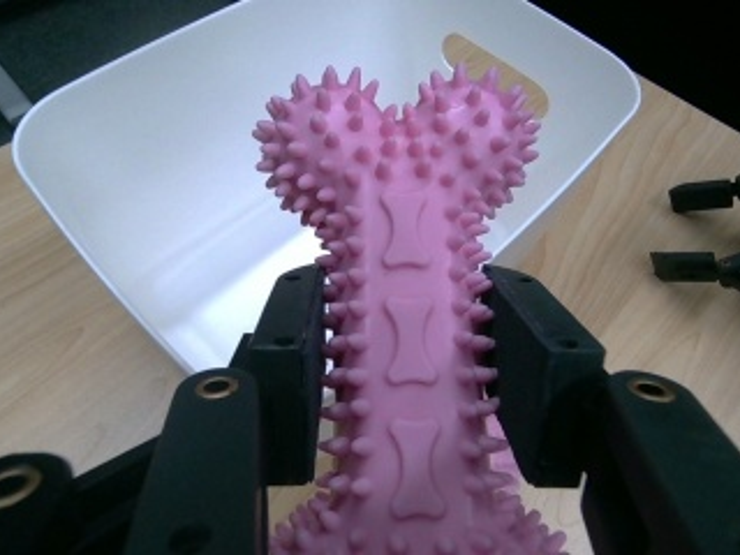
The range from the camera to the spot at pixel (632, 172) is 0.430m.
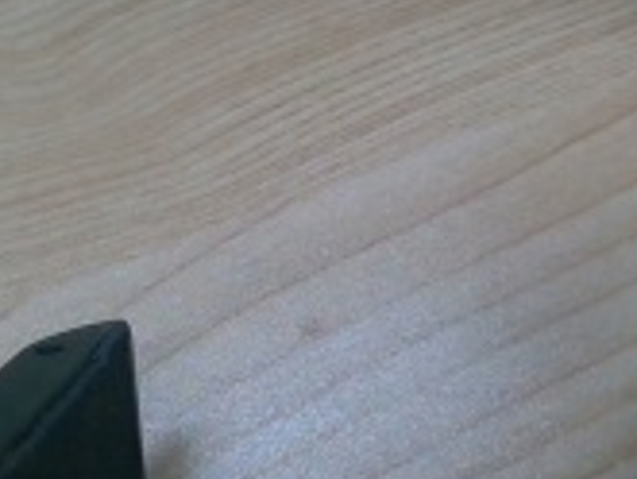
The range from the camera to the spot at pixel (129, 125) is 0.137m.
